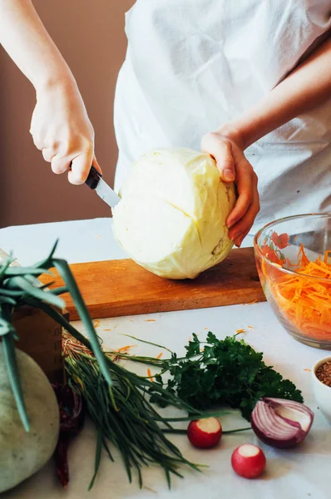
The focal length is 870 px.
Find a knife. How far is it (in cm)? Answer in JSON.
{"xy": [101, 188], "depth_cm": 139.9}
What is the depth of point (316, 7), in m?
1.403
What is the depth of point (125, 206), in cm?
138.2
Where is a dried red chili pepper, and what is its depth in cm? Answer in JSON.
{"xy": [66, 427], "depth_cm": 97.1}
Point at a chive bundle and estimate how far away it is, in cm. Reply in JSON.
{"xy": [123, 413], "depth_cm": 98.4}
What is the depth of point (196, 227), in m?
1.318
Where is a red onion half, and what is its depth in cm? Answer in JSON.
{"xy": [281, 422], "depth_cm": 97.7}
